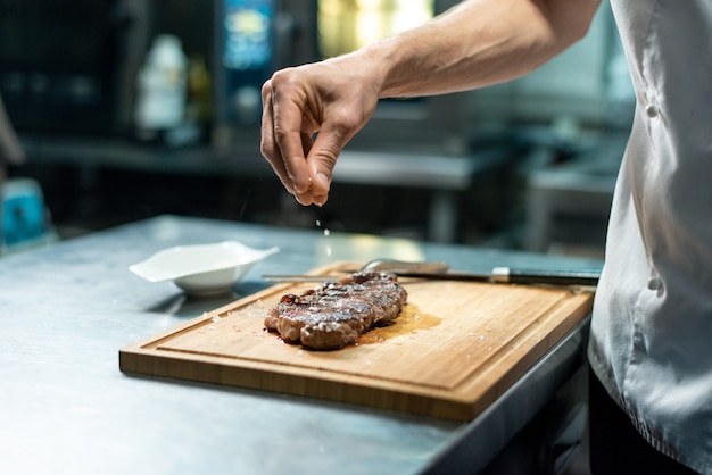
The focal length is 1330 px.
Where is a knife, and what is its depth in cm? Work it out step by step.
Location: (477, 276)
Endpoints: (263, 276), (599, 274)
Size in pixels = sqrt((599 - 263)^2 + (276 - 274)^2) = 336 px
Real size ≈ 34.1 cm
Distance from the camera = focal length * real size / size in pixels = 1330 * 34.1 / 336 = 135.0 cm
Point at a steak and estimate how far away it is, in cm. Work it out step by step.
Location: (338, 310)
Endpoints: (267, 328), (405, 290)
Size in pixels = sqrt((405 - 267)^2 + (328 - 290)^2) = 143 px
Real size ≈ 12.6 cm
Distance from the camera = focal length * real size / size in pixels = 1330 * 12.6 / 143 = 117.2 cm
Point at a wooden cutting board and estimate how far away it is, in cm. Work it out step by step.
Location: (386, 358)
Endpoints: (119, 361), (587, 314)
Size in pixels = sqrt((587 - 119)^2 + (361 - 314)^2) = 470 px
Real size ≈ 39.5 cm
Distance from the camera = focal length * real size / size in pixels = 1330 * 39.5 / 470 = 111.8 cm
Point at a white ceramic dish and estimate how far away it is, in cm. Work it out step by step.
Location: (201, 266)
Endpoints: (131, 271), (279, 249)
Size in pixels = sqrt((279 - 131)^2 + (271 - 249)^2) = 150 px
Real size ≈ 15.8 cm
Distance from the camera = focal length * real size / size in pixels = 1330 * 15.8 / 150 = 140.1 cm
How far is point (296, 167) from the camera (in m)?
1.161
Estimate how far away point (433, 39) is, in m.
1.327
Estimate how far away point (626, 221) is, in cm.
123.2
